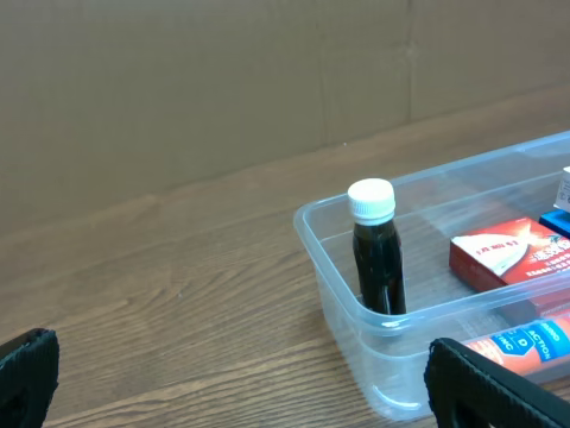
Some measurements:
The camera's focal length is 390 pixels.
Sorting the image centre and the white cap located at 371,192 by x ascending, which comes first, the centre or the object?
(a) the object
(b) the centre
b
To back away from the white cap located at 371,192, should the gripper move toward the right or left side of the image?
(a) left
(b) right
a
